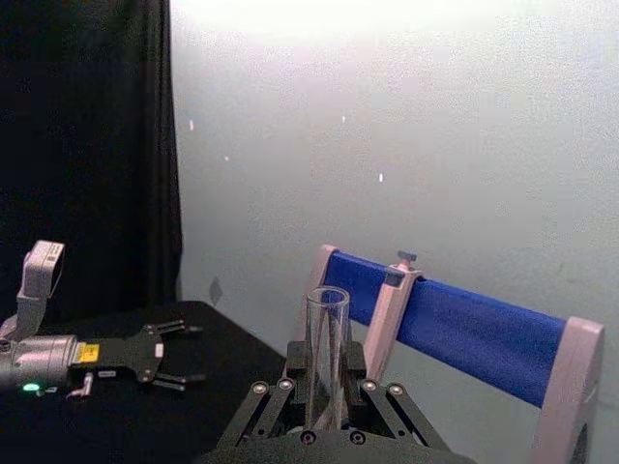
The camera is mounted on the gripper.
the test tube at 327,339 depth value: 144 mm
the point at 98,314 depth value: 1003 mm
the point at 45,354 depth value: 412 mm
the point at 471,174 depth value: 439 mm
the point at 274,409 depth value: 124 mm
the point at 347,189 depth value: 591 mm
